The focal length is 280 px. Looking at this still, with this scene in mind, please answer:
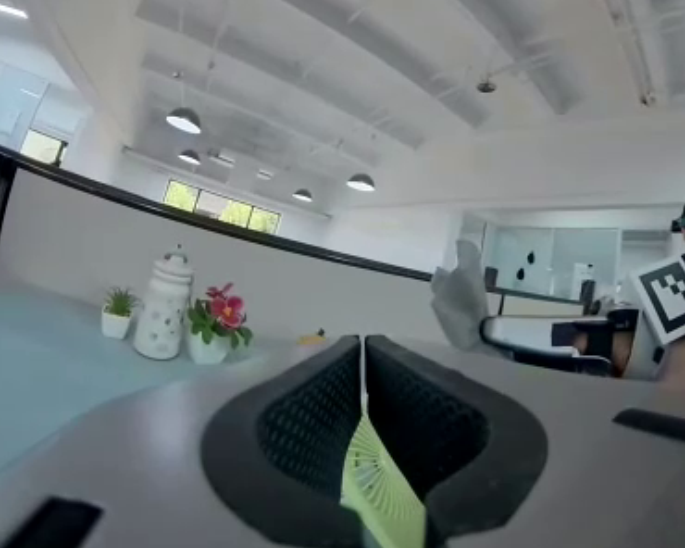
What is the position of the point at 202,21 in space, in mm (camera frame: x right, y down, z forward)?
(-1988, -3247, 2531)

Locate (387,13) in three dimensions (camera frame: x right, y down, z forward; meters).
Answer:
(0.471, -2.699, 2.084)

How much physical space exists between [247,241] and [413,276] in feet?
1.921

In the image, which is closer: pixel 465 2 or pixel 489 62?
pixel 465 2

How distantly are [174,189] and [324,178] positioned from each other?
122.83 inches

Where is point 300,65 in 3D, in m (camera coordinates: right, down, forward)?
(-0.653, -2.976, 3.281)

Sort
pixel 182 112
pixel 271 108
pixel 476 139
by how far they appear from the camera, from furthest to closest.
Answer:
pixel 271 108 > pixel 476 139 > pixel 182 112

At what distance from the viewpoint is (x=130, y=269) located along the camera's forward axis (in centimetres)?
53.6

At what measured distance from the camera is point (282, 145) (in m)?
5.226

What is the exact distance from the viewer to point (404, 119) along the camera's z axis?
4094 millimetres

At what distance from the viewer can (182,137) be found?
15.289 feet

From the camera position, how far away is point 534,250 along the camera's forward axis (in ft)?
14.103

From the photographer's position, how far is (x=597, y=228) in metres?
3.369

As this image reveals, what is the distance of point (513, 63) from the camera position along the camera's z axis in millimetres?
1990

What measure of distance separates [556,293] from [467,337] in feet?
16.054

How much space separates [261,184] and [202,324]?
5.441 meters

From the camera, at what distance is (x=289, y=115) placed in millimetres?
4492

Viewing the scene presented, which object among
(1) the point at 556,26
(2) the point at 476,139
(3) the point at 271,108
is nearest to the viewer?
(1) the point at 556,26

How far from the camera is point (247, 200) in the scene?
525.5 cm

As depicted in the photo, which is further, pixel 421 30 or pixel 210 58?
pixel 210 58

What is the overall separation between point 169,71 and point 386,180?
4.524 m

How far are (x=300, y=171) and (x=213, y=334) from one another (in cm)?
566.5

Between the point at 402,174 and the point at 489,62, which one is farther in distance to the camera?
the point at 402,174
